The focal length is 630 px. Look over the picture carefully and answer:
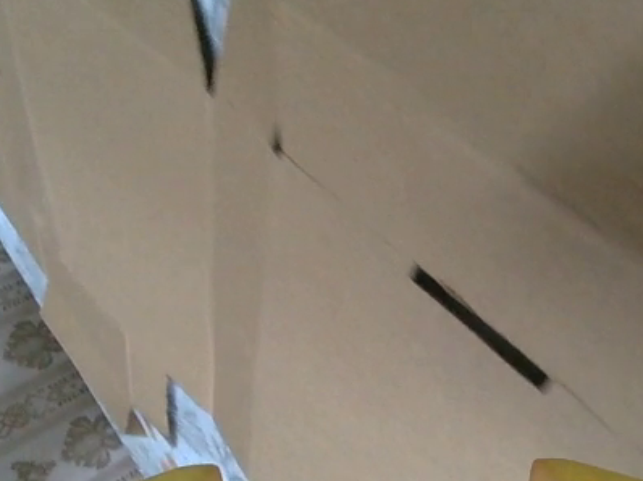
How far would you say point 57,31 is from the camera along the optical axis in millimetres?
300

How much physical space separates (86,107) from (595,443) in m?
0.271

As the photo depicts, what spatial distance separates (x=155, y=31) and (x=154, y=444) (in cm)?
42.3

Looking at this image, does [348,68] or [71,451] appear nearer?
[348,68]

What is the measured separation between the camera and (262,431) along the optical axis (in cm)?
30.8

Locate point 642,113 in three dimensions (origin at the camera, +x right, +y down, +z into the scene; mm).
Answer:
(52, -21, 98)

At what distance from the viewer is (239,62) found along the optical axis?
0.618ft

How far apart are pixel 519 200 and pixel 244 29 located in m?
0.096

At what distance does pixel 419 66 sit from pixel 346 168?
1.65 inches

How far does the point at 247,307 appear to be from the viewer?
259 millimetres

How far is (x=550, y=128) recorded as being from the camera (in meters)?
0.113

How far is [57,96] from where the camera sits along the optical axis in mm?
340

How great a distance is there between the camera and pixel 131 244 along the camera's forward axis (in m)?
0.347

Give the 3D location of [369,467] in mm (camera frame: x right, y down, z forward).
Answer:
(18, 84, 230)

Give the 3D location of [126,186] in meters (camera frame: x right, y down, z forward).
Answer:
(-0.094, -0.026, 0.314)

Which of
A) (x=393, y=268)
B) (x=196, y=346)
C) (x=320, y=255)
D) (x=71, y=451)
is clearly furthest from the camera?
(x=71, y=451)

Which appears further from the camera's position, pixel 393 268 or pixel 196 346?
pixel 196 346

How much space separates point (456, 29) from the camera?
122 mm

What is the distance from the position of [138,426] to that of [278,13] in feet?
1.460

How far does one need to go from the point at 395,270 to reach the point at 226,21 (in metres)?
0.087

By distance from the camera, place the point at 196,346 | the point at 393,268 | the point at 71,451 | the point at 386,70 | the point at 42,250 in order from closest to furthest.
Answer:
the point at 386,70 → the point at 393,268 → the point at 196,346 → the point at 42,250 → the point at 71,451

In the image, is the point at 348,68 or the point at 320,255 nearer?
the point at 348,68

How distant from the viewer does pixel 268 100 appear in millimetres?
184
